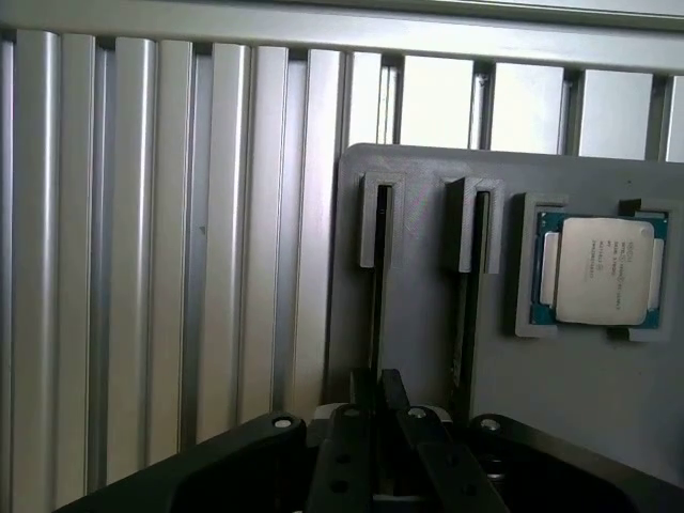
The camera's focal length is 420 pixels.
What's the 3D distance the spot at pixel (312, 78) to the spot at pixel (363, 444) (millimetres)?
148
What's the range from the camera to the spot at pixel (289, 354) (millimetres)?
187
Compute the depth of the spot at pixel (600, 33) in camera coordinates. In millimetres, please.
184
